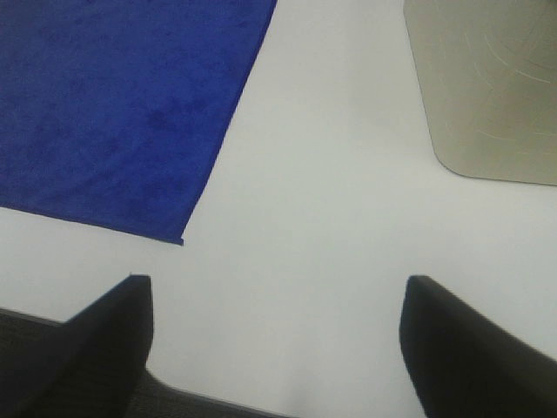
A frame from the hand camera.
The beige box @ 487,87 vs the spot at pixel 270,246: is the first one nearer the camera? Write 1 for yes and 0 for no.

1

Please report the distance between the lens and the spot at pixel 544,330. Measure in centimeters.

It's 35.2 cm away.

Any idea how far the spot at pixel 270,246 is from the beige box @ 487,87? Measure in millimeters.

The distance is about 214 mm.

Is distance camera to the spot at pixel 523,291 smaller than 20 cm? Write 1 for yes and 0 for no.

0

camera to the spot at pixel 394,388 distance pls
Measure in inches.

12.8 in, roughly.

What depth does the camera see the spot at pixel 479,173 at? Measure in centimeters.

Close to 40.9 cm.

